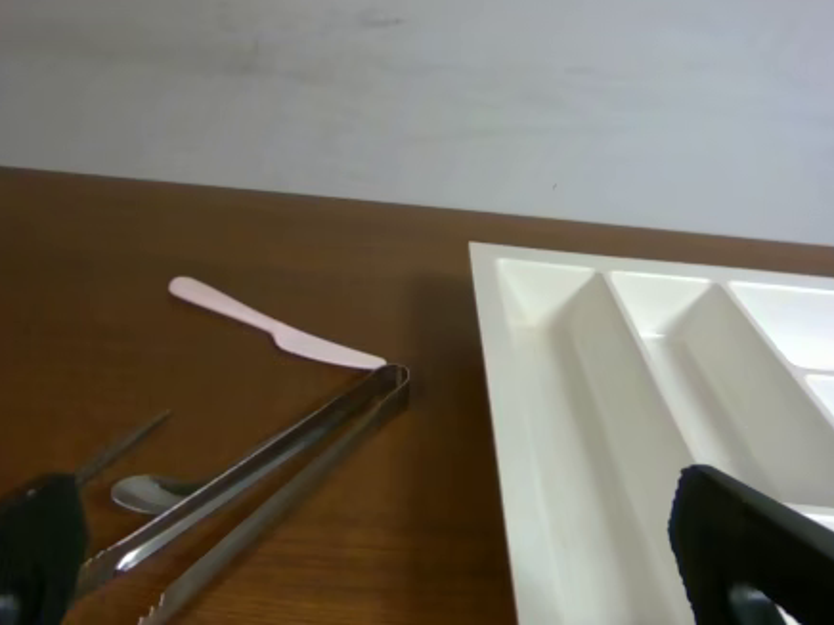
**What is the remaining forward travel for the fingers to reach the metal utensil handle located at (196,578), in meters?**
Approx. 0.104 m.

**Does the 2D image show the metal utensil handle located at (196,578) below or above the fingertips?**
Below.

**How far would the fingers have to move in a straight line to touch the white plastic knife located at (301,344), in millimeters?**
Approx. 316 mm.

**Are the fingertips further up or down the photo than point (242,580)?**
Up.

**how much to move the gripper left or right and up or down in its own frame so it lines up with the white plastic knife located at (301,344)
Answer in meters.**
Left: 0.054 m / down: 0.144 m.

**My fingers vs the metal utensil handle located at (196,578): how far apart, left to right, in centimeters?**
Left: 7.7 cm.

